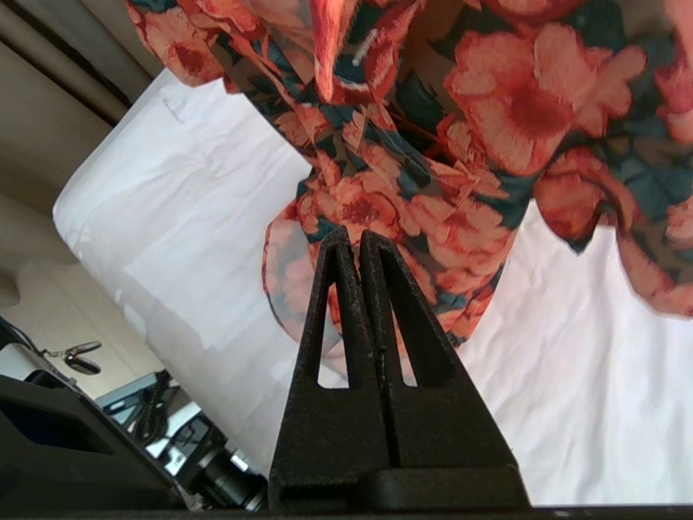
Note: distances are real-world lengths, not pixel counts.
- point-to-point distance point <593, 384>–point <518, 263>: 18.8 cm
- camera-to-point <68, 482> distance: 33.7 cm
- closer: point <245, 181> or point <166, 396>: point <245, 181>
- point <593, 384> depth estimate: 63.3 cm
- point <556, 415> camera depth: 63.5 cm
